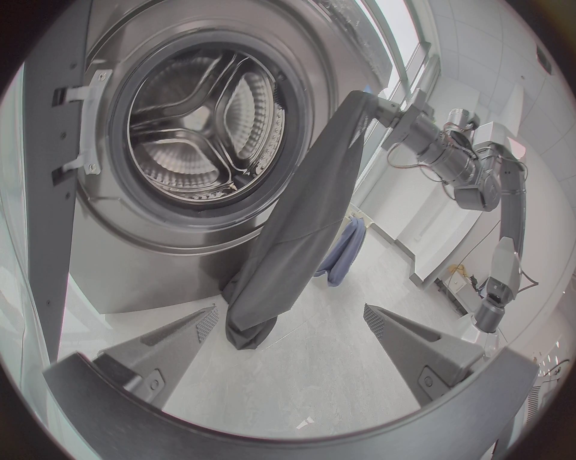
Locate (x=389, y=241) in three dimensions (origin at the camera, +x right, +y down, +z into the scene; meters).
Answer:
(1.580, 0.185, 2.149)

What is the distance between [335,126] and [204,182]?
488 millimetres

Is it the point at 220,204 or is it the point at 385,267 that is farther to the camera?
the point at 385,267

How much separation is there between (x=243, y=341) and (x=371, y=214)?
234.6 cm

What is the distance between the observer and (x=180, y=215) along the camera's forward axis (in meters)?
0.241

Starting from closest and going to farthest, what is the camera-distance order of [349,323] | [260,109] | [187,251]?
[187,251] < [260,109] < [349,323]

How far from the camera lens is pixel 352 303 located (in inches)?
29.42

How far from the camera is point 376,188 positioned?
1.997 metres

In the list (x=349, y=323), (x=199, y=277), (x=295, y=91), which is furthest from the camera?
(x=349, y=323)

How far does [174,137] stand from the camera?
13.68 inches

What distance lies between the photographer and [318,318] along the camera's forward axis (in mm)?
590

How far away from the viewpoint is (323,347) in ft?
1.592

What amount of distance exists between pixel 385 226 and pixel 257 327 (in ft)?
7.678

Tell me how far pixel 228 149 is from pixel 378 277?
1.308 m

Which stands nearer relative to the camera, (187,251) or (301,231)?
(301,231)

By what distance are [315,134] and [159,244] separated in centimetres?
37.9

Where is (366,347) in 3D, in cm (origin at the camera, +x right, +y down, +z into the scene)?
(35.0, 52.7, 54.1)

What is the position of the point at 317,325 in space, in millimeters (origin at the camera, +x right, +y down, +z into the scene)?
(120, 389, 556)

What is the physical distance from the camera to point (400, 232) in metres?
2.125

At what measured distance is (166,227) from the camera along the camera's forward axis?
0.233 meters

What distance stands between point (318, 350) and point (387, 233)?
2198 mm

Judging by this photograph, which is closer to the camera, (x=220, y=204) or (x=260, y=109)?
(x=220, y=204)

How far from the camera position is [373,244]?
1.728 m
